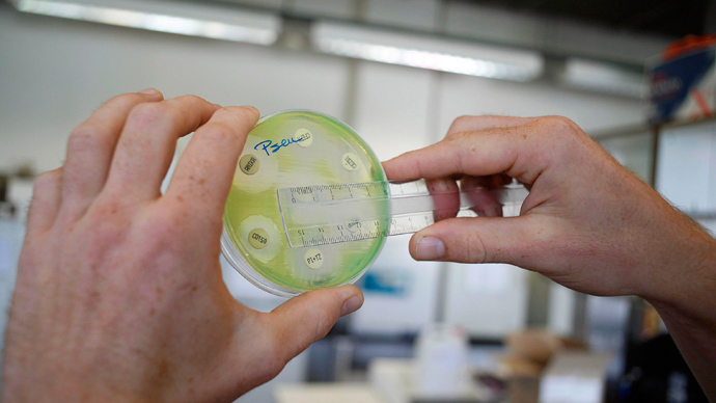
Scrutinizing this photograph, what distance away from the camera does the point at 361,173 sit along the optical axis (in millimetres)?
816

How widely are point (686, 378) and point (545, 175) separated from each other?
2011 millimetres

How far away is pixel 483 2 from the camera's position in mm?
4840

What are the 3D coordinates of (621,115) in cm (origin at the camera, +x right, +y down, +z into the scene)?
(307, -100, 555)

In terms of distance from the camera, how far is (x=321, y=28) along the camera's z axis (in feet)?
11.4

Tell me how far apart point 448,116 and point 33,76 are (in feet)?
12.5

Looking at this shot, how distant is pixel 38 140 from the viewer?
4.02m

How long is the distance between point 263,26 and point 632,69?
3.68m

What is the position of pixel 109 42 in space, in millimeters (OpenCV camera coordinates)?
(-2162, -1386, 4129)

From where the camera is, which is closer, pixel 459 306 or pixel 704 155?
pixel 704 155

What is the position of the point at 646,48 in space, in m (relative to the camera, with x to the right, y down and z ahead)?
(3.27, -1.73, 5.37)

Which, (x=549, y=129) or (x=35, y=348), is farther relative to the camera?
(x=549, y=129)

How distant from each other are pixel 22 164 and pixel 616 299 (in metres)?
4.49

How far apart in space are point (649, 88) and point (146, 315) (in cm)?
221

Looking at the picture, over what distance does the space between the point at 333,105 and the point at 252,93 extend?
82 centimetres

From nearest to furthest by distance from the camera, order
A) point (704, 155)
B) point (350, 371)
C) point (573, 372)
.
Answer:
point (704, 155) → point (573, 372) → point (350, 371)

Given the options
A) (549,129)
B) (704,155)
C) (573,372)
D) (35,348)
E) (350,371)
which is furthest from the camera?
(350,371)

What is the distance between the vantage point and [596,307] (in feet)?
8.96

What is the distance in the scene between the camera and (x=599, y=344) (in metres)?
2.71

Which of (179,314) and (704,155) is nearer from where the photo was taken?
(179,314)

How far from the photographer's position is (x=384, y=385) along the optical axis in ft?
9.97

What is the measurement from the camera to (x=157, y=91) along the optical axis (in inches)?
25.5

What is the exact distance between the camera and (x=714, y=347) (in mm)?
844
